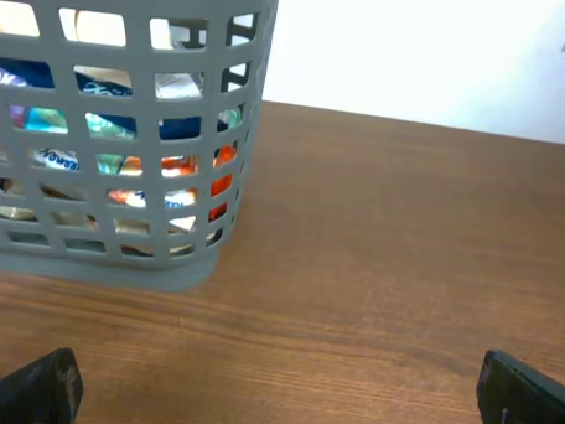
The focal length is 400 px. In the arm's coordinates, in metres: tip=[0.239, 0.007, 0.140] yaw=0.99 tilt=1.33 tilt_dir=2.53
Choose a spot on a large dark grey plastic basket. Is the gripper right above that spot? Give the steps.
Large dark grey plastic basket: at (50, 253)
Going straight down, the gripper lands: below the picture
Gap right in the picture ≈ -0.146 m
Gap up in the picture ≈ 0.146 m
Picture right, in the arm's axes = (cos(yaw), sin(yaw)) = (cos(0.99), sin(0.99)) = (0.549, 0.836)
Picture up, in the arm's axes = (-sin(yaw), cos(yaw)) = (-0.836, 0.549)
Move = gap right × picture right + gap up × picture up = -0.146 × (0.549, 0.836) + 0.146 × (-0.836, 0.549) = (-0.202, -0.042) m
Goal = tip + move = (0.239, 0.007) + (-0.202, -0.042) = (0.037, -0.035) m
Length of the move = √((-0.202)² + (-0.042)²) = 0.206 m
Lined up (within 0.02 m)? 0.206 ≥ 0.02, so no
